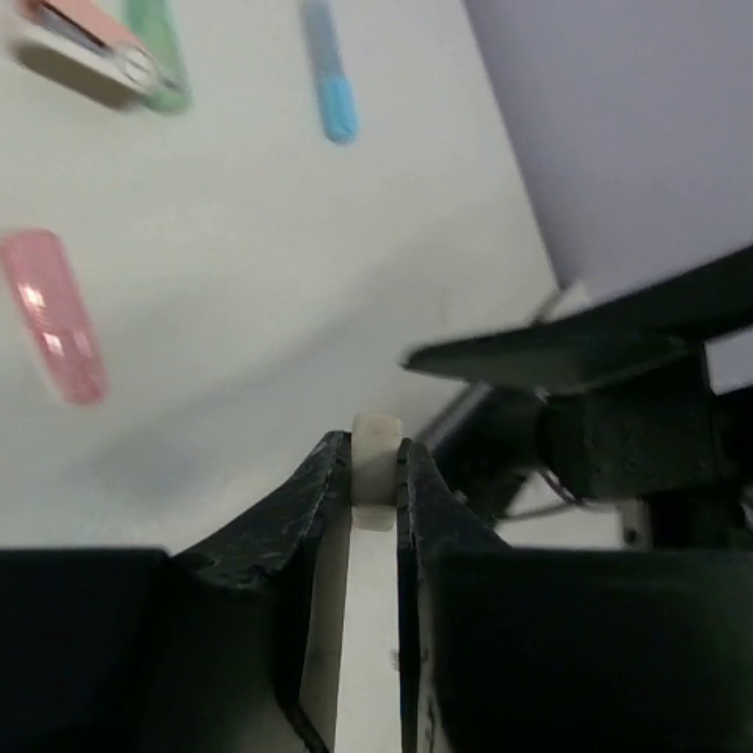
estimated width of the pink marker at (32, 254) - 28 mm.
